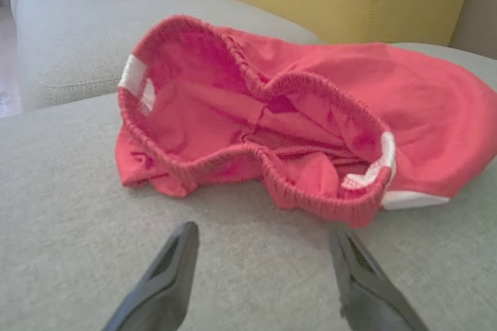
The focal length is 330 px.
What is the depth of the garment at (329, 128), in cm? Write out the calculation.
Real size: about 21.1 cm
Edges: (119, 94), (494, 155)
Size in pixels = sqrt((494 - 119)^2 + (155 - 94)^2) = 380 px
Depth = focal length * real size / size in pixels = 330 * 21.1 / 380 = 18.3 cm
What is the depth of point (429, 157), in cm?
19.6
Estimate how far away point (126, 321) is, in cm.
6.9
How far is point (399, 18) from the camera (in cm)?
65.3
